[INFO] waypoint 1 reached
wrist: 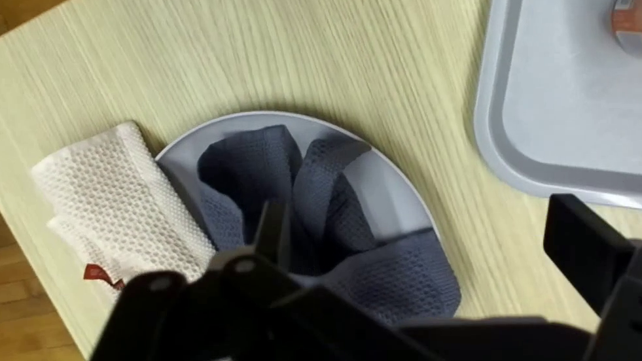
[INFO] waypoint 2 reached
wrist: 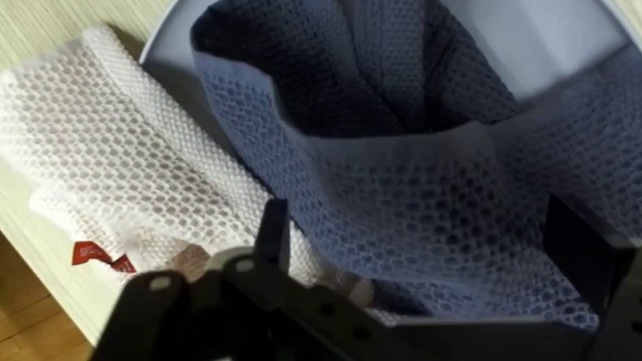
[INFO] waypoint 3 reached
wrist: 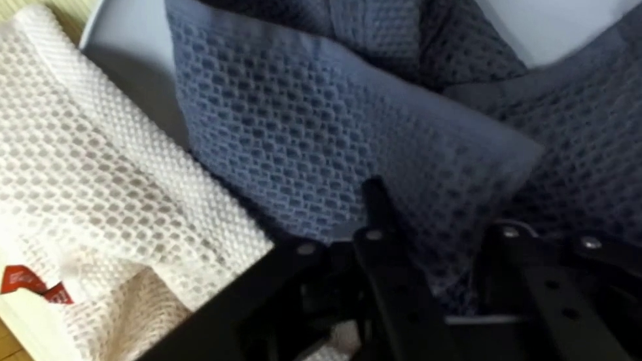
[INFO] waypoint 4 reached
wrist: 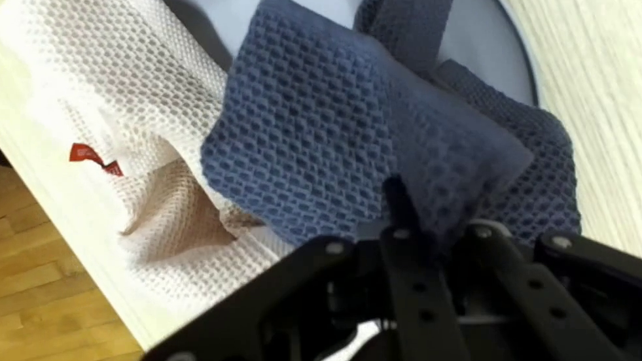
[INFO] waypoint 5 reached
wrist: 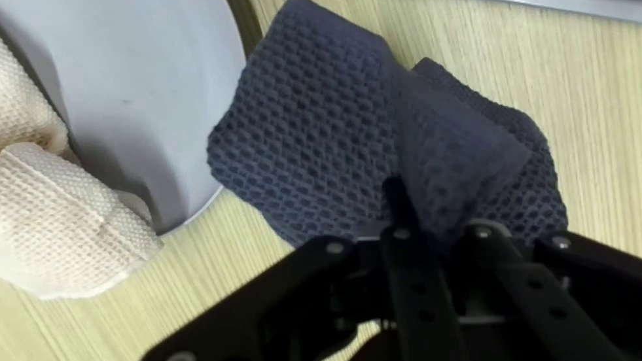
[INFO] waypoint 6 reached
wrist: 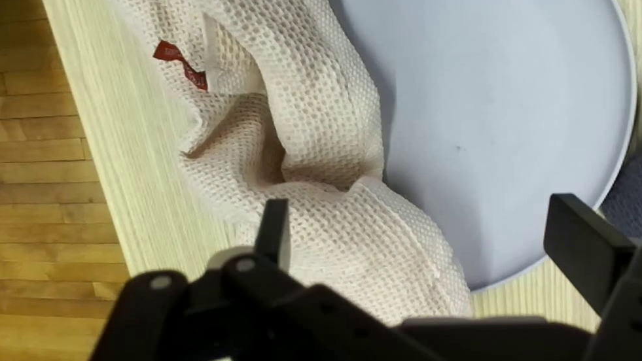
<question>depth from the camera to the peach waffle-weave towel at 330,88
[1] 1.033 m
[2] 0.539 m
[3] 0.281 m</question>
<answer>3</answer>
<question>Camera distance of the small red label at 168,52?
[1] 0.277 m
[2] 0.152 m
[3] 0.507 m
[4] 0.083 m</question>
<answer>1</answer>
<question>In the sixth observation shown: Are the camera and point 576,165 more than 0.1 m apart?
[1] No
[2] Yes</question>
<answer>2</answer>
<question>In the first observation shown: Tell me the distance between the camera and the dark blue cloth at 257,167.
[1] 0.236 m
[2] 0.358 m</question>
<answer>2</answer>
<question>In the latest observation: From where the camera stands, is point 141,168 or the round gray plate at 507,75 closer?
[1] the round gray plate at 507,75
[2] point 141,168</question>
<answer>1</answer>
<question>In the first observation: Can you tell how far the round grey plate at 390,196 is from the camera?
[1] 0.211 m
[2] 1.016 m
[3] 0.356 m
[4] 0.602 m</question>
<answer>3</answer>
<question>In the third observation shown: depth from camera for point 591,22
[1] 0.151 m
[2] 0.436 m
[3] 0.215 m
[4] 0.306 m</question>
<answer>1</answer>
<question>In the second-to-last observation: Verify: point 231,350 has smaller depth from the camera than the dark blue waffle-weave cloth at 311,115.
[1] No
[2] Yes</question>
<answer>2</answer>
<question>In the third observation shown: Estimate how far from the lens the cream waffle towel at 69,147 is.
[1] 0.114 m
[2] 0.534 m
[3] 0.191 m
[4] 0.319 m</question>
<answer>3</answer>
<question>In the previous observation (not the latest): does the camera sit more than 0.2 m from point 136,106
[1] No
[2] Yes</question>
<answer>2</answer>
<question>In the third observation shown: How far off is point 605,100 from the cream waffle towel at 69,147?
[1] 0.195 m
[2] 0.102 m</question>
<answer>1</answer>
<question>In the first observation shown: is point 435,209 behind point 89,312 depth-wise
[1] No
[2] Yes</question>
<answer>1</answer>
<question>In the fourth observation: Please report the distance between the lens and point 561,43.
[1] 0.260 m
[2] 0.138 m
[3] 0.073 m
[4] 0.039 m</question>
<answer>1</answer>
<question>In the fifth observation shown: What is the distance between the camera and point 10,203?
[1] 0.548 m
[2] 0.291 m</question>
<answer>2</answer>
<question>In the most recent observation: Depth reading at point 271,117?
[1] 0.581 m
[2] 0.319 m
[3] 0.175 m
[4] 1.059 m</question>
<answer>2</answer>
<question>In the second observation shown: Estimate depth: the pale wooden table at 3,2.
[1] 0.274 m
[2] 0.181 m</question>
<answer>1</answer>
